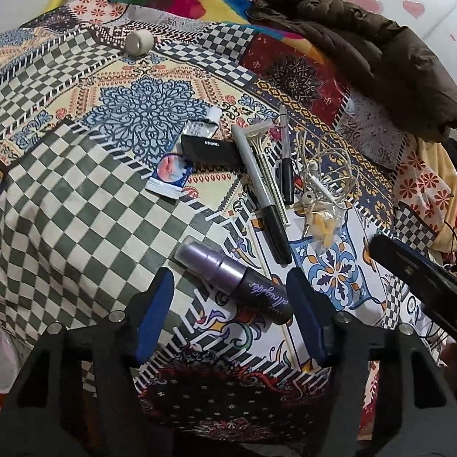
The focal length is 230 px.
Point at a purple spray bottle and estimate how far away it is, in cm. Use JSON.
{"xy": [231, 276], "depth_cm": 13.8}
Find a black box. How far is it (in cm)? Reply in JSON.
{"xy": [211, 151], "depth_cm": 18.3}
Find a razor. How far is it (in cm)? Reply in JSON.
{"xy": [258, 138], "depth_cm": 21.0}
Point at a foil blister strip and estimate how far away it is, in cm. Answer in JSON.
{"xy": [202, 127], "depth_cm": 18.9}
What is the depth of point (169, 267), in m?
0.146
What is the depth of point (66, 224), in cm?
12.9
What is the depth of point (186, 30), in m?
0.329
